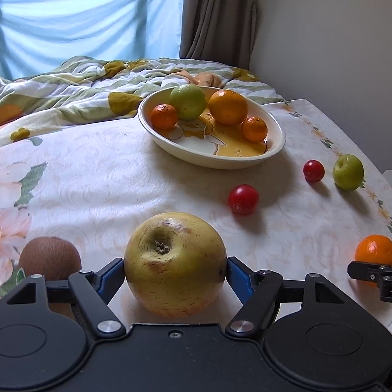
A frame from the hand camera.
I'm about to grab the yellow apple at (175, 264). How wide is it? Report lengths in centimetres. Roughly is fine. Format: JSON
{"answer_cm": 6}
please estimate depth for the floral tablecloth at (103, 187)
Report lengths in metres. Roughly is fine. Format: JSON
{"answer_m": 0.22}
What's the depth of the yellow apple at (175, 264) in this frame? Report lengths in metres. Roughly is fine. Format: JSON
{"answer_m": 0.11}
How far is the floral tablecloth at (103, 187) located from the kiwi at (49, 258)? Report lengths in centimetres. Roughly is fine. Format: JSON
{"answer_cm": 10}
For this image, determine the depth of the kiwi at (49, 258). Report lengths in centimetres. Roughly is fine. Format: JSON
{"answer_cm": 13}
